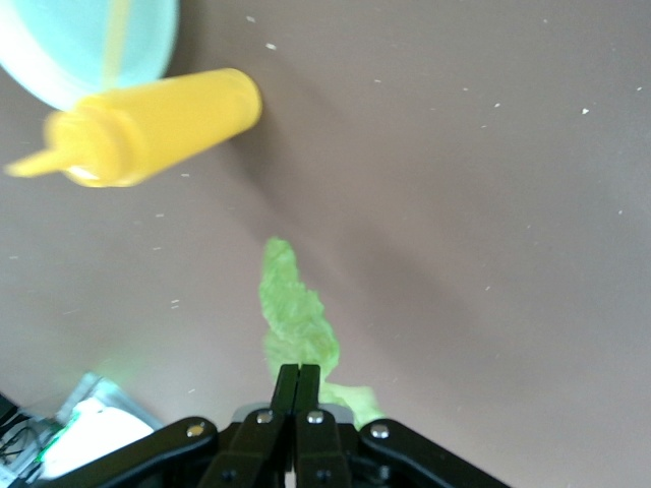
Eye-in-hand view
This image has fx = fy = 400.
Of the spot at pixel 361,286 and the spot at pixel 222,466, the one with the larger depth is the spot at pixel 361,286.
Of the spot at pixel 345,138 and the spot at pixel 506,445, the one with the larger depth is the spot at pixel 506,445.
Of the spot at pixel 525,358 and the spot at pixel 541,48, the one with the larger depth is the spot at pixel 525,358.
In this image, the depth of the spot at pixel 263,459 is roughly 0.095 m.
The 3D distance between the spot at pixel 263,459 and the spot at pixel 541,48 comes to 0.267 m.
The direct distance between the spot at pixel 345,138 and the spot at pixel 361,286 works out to 0.133 m.
